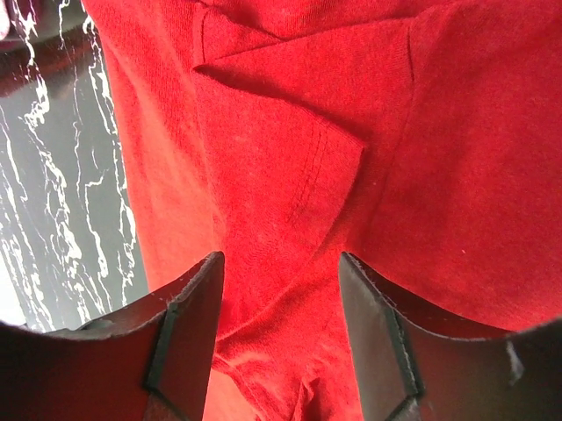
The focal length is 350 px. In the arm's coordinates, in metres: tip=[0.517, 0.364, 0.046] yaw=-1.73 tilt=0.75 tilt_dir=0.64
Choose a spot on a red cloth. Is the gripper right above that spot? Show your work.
Red cloth: at (295, 133)
Going straight down, the gripper lands at: (299, 245)
Offset right in the picture ~ -0.004 m
Offset up in the picture ~ 0.051 m
Picture right, in the arm's axes = (cos(yaw), sin(yaw)) = (cos(-1.73), sin(-1.73)) = (-0.159, -0.987)
Picture up, in the arm's axes = (-sin(yaw), cos(yaw)) = (0.987, -0.159)
Move = offset right * picture right + offset up * picture up = -0.004 * (-0.159, -0.987) + 0.051 * (0.987, -0.159) = (0.051, -0.004) m
New position = tip + move = (0.517, 0.364) + (0.051, -0.004) = (0.568, 0.360) m
Length of the move = sqrt(0.051**2 + (-0.004)**2) = 0.051 m
Lined up (within 0.02 m)? 0.051 >= 0.02, so no
